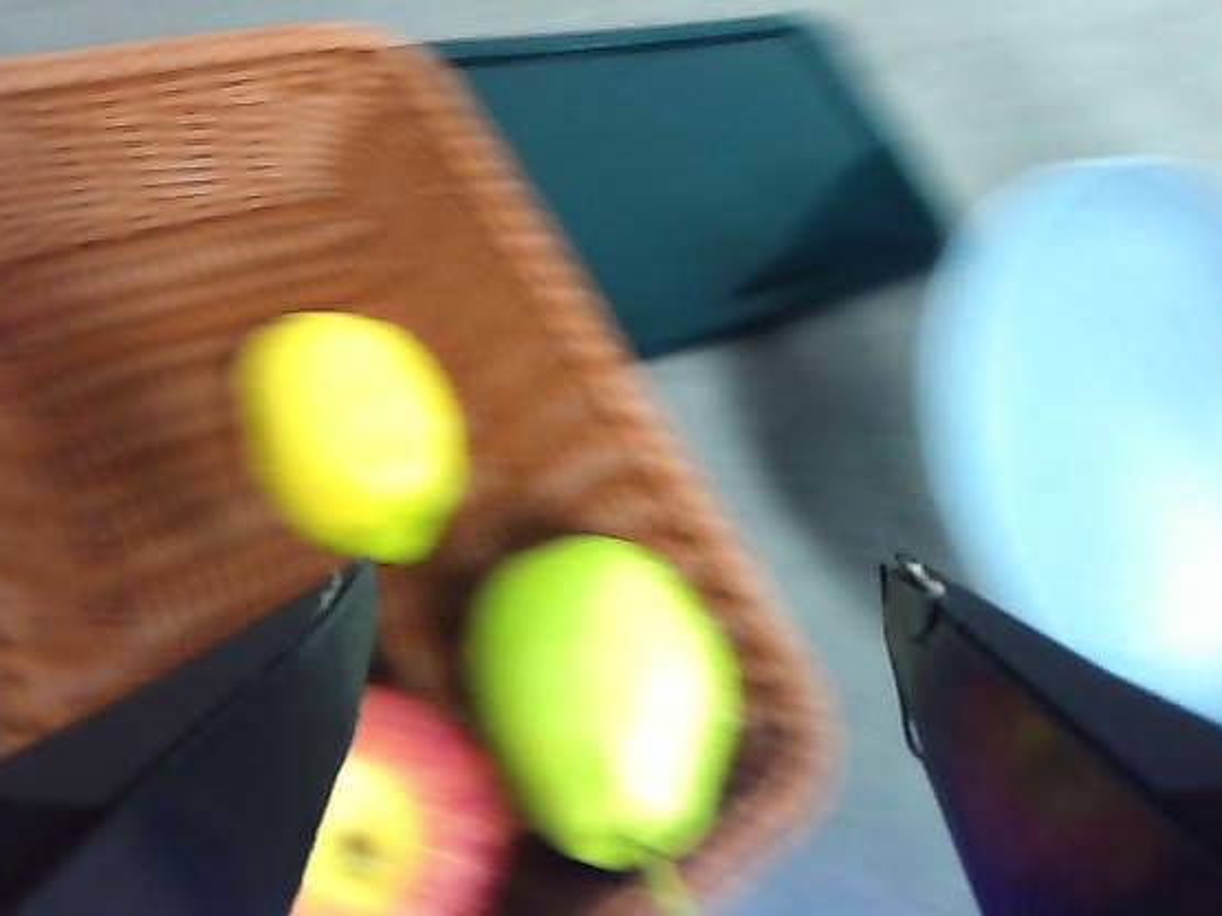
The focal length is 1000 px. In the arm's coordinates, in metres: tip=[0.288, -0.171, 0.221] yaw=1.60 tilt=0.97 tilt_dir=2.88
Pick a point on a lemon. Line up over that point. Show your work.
Lemon: pixel (355, 432)
Spot straight below the gripper: (418, 778)
Error right in the picture ≈ -0.026 m
Error up in the picture ≈ 0.091 m
Picture right, in the arm's axes = (cos(yaw), sin(yaw)) = (cos(1.60), sin(1.60)) = (-0.029, 1.000)
Picture up, in the arm's axes = (-sin(yaw), cos(yaw)) = (-1.000, -0.029)
Move = error right × picture right + error up × picture up = -0.026 × (-0.029, 1.000) + 0.091 × (-1.000, -0.029) = (-0.090, -0.029) m
Target = tip + move = (0.288, -0.171) + (-0.090, -0.029) = (0.198, -0.200) m
Distance to move = √((-0.090)² + (-0.029)²) = 0.095 m
Lined up before the move (within 0.02 m)? 0.095 ≥ 0.02, so no
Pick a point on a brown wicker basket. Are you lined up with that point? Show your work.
Brown wicker basket: pixel (91, 256)
Spot straight below the gripper: (418, 778)
Error right in the picture ≈ -0.113 m
Error up in the picture ≈ 0.163 m
Picture right, in the arm's axes = (cos(yaw), sin(yaw)) = (cos(1.60), sin(1.60)) = (-0.029, 1.000)
Picture up, in the arm's axes = (-sin(yaw), cos(yaw)) = (-1.000, -0.029)
Move = error right × picture right + error up × picture up = -0.113 × (-0.029, 1.000) + 0.163 × (-1.000, -0.029) = (-0.160, -0.118) m
Target = tip + move = (0.288, -0.171) + (-0.160, -0.118) = (0.128, -0.289) m
Distance to move = √((-0.160)² + (-0.118)²) = 0.199 m
Lined up (within 0.02 m)? 0.199 ≥ 0.02, so no
